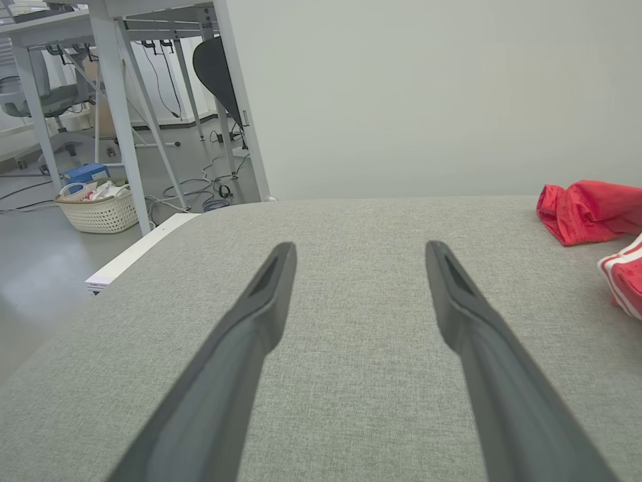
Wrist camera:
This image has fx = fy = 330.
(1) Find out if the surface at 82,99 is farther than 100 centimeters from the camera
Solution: yes
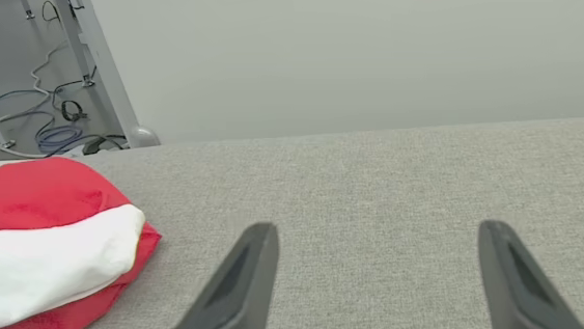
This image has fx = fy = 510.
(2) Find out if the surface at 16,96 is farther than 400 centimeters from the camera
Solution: no
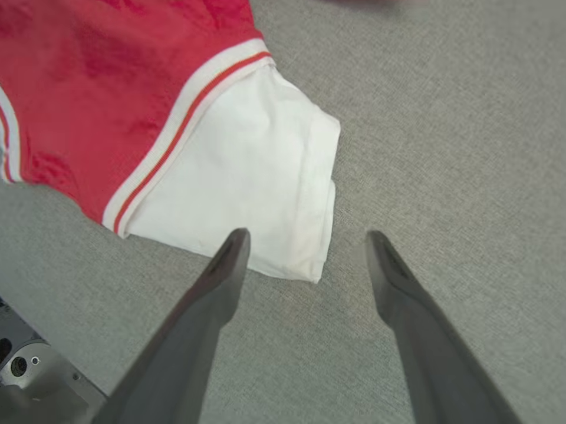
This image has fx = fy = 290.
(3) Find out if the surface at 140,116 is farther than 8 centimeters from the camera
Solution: yes
